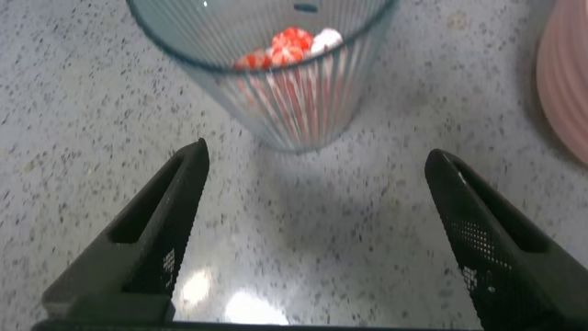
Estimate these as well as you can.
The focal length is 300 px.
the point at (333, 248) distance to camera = 16.8cm.
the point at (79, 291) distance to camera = 6.5cm.
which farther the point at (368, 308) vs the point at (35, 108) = The point at (35, 108).
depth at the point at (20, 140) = 20.3cm.
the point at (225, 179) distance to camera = 18.3cm.
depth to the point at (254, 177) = 18.1cm.
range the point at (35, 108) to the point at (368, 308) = 25.5cm.
